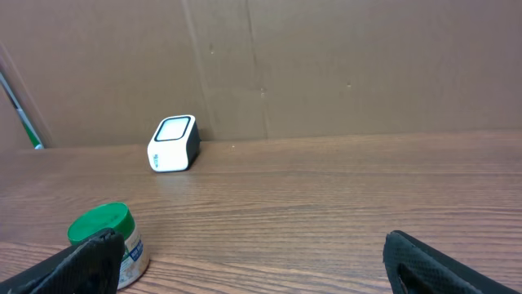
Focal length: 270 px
Right now, the jar seen at (111, 216) is 282mm from the gripper tips.
